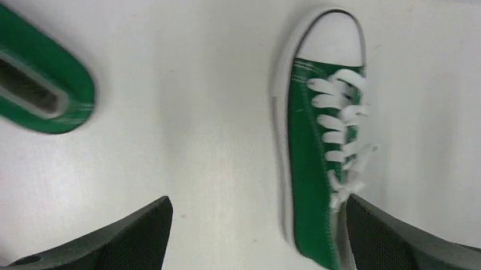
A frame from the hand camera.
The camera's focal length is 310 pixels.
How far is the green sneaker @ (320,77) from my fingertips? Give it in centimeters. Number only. 18.0
